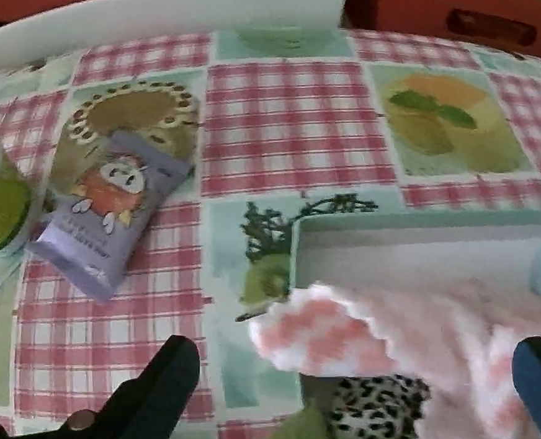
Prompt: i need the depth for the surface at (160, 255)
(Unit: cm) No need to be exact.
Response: The camera is 21 cm from the surface at (160, 255).

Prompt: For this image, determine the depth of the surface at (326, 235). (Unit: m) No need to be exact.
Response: Looks like 0.19 m.

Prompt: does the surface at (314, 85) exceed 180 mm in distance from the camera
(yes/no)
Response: Yes.

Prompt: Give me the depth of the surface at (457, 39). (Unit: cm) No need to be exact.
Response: 38 cm, roughly.

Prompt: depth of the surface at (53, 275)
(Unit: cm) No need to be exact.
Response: Somewhere near 20 cm.

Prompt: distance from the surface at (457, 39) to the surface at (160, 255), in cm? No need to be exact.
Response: That's roughly 40 cm.

